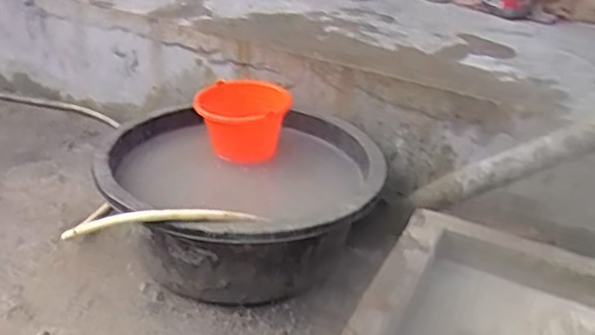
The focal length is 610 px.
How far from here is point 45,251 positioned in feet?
5.01

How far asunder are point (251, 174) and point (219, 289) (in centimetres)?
28.3

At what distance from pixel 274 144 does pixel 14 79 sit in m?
1.24

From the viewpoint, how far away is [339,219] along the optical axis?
1.23 metres

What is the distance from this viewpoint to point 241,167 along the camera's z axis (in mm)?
1484

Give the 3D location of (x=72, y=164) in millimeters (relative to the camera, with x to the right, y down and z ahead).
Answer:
(-691, -9, 1878)

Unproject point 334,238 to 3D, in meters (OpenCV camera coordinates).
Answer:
(0.090, 0.169, 1.473)

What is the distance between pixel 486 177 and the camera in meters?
1.32

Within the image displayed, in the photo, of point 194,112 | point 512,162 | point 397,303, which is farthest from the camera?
point 194,112

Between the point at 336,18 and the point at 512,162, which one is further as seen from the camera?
the point at 336,18

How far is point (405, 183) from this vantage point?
1642mm

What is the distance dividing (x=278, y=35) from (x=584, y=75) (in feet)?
2.66

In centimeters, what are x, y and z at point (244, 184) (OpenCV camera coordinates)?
(-12.7, 4.0, 146.1)

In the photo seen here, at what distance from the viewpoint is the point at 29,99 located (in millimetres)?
2185

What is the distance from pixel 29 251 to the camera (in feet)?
4.99

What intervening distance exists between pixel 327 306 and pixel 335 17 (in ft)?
2.99

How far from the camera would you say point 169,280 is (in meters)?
1.44

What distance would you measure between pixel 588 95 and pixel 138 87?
1.32 meters

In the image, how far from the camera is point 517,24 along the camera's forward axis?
72.44 inches

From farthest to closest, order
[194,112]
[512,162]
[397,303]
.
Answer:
1. [194,112]
2. [512,162]
3. [397,303]

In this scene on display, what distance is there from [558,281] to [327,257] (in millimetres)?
579

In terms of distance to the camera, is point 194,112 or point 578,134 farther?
point 194,112

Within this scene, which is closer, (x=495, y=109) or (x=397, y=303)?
(x=397, y=303)
